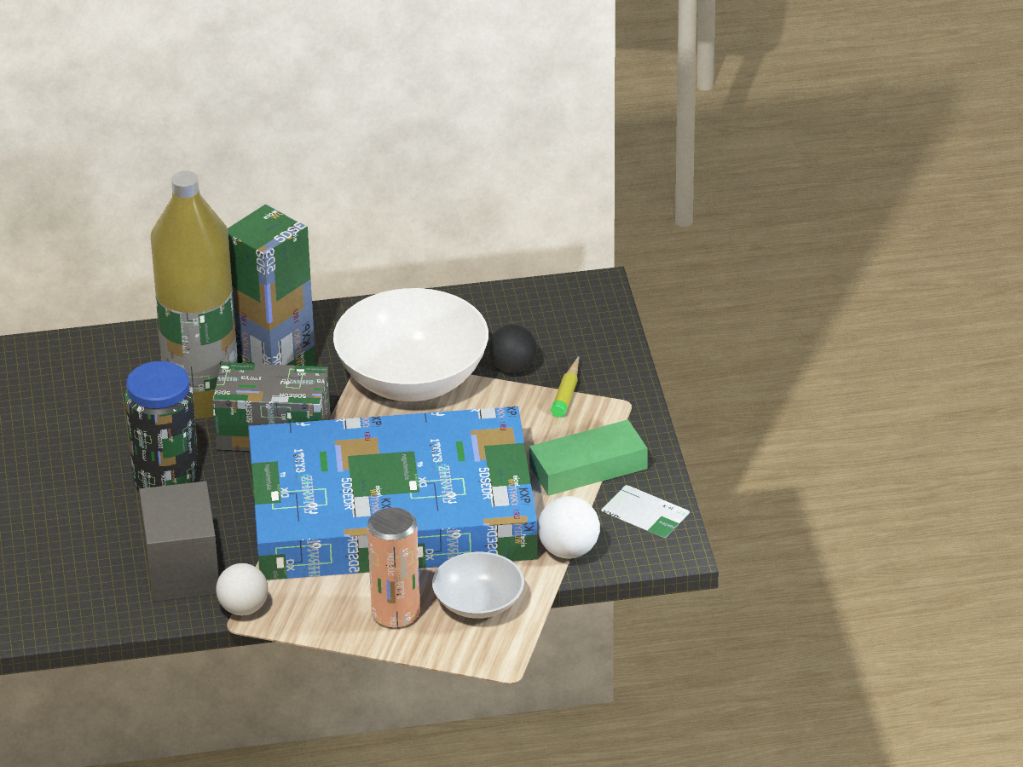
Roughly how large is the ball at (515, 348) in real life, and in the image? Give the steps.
Real span ≈ 5.6 cm
Edges: (488, 348), (536, 348)
Span in the image = 536 - 488 = 48 px
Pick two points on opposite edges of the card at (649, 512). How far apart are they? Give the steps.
Real span ≈ 8.3 cm
Edges: (612, 497), (677, 524)
Span in the image = √((677 - 612)² + (524 - 497)²) = 70 px
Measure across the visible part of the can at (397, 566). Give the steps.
Real span ≈ 5.2 cm
Edges: (369, 568), (418, 566)
Span in the image = √((418 - 369)² + (568 - 566)²) = 49 px
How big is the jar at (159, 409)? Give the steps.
Real span ≈ 14.2 cm
Edges: (155, 361), (167, 485)
Span in the image = √((167 - 155)² + (485 - 361)²) = 125 px
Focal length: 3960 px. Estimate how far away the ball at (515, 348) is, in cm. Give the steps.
Distance = focal length · real span / span in the image = 3960 · 5.6 / 48 = 462.0 cm
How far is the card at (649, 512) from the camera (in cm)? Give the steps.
Distance = focal length · real span / span in the image = 3960 · 8.3 / 70 = 469.5 cm
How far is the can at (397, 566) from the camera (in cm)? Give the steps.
Distance = focal length · real span / span in the image = 3960 · 5.2 / 49 = 420.2 cm
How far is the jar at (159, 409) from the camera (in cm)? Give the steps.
Distance = focal length · real span / span in the image = 3960 · 14.2 / 125 = 449.9 cm
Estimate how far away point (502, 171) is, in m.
4.838
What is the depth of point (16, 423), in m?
4.591
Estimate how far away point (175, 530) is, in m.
4.309
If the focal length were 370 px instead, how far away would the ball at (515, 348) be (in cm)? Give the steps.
Distance = focal length · real span / span in the image = 370 · 5.6 / 48 = 43.2 cm
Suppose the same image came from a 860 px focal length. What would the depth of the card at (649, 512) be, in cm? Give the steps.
Distance = focal length · real span / span in the image = 860 · 8.3 / 70 = 102.0 cm
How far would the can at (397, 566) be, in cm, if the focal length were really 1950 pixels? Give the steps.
Distance = focal length · real span / span in the image = 1950 · 5.2 / 49 = 206.9 cm
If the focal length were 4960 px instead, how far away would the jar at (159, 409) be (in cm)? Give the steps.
Distance = focal length · real span / span in the image = 4960 · 14.2 / 125 = 563.5 cm
